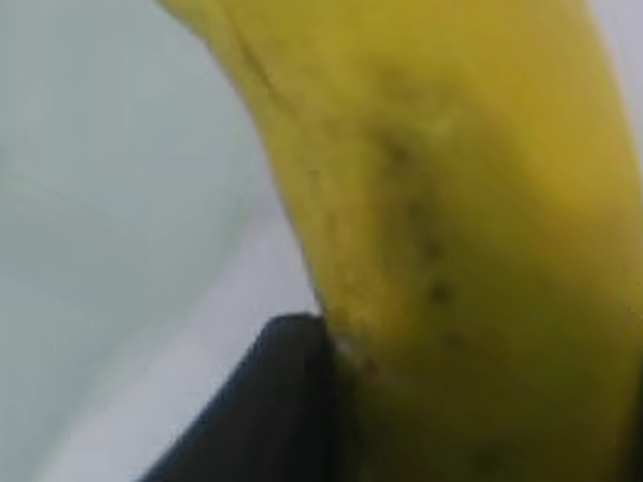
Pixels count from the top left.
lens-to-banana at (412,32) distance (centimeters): 8.9
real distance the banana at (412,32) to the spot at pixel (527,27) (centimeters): 1.0
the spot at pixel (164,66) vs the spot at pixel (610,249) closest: spot at pixel (610,249)
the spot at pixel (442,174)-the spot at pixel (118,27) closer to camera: spot at pixel (442,174)
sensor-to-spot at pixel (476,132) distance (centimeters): 9.1
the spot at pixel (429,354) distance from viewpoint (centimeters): 9.6
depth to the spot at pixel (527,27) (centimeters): 9.2
